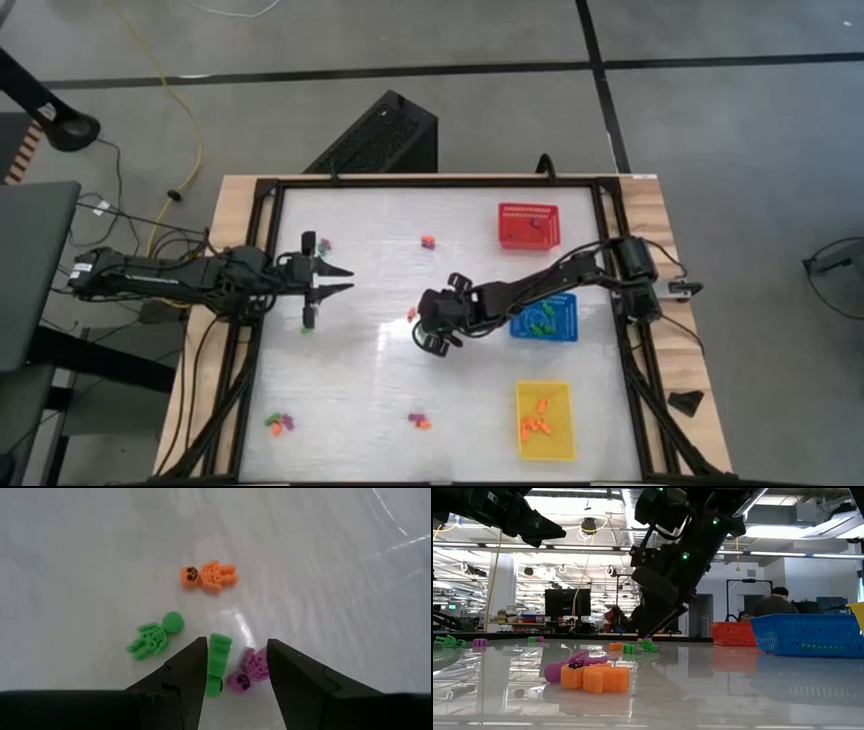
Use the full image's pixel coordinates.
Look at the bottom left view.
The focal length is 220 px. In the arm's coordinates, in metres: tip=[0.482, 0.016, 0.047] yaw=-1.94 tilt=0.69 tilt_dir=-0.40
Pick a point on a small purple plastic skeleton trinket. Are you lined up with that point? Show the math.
Small purple plastic skeleton trinket: pixel (249, 671)
Going straight down, the gripper lands at: (236, 653)
Error right in the image ≈ 0.006 m
Error up in the image ≈ -0.010 m
Image right, in the arm's axes = (cos(yaw), sin(yaw)) = (cos(-1.94), sin(-1.94)) = (-0.361, -0.933)
Image up, in the arm's axes = (-sin(yaw), cos(yaw)) = (0.933, -0.361)
Move = error right × image right + error up × image up = 0.006 × (-0.361, -0.933) + (-0.010) × (0.933, -0.361) = (-0.011, -0.002) m
Goal = tip + move = (0.482, 0.016) + (-0.011, -0.002) = (0.471, 0.014) m
Distance to move = √((-0.011)² + (-0.002)²) = 0.011 m
Lined up (within 0.02 m)? 0.011 < 0.02, so yes
